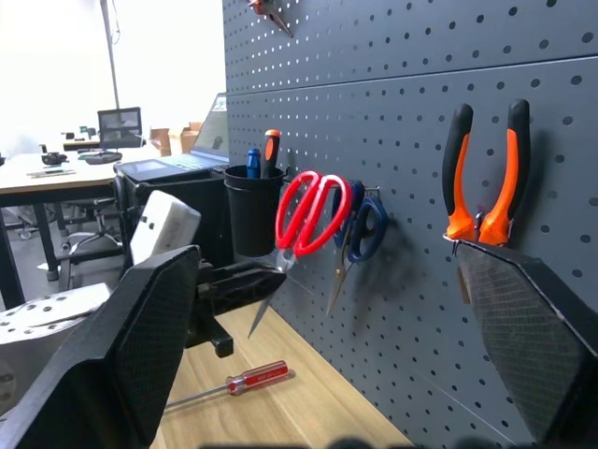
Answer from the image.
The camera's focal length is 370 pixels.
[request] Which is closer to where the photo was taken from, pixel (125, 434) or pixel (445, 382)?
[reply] pixel (125, 434)
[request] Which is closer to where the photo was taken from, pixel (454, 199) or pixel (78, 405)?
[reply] pixel (78, 405)
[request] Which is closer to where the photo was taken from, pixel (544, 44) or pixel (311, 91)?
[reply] pixel (544, 44)
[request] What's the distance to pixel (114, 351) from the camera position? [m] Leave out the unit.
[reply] 0.061
